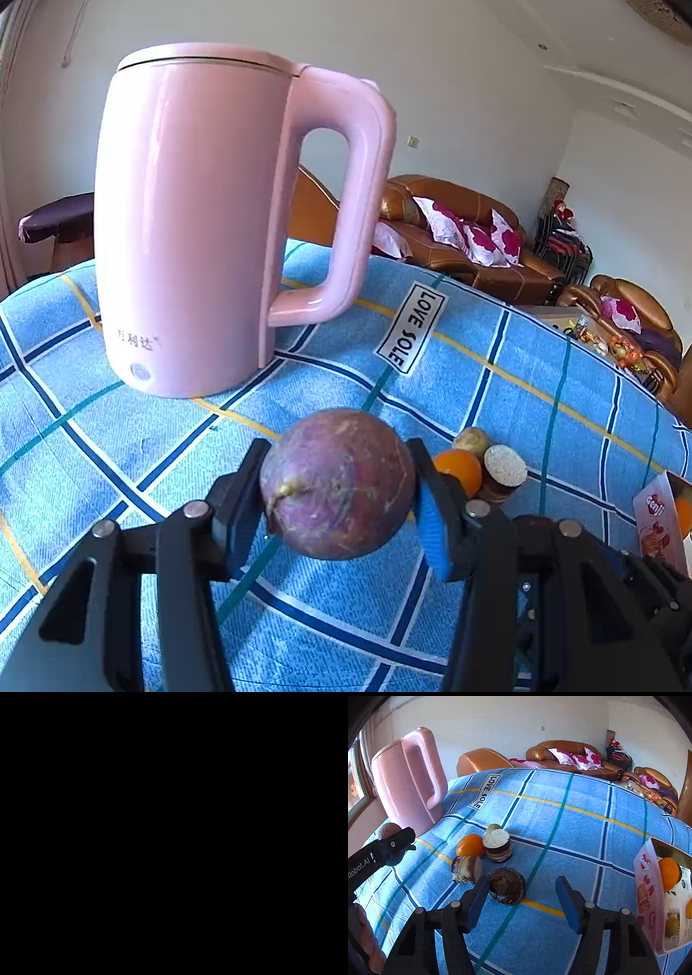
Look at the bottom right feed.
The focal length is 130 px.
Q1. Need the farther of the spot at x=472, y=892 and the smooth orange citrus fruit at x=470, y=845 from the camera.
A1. the smooth orange citrus fruit at x=470, y=845

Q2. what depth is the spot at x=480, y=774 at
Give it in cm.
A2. 27.5 centimetres

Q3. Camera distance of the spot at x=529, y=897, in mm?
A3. 128 millimetres

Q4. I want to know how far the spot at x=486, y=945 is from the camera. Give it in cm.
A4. 9.3 centimetres

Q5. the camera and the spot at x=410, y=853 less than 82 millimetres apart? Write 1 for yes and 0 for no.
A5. 0

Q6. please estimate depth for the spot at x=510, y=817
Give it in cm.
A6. 21.2 centimetres

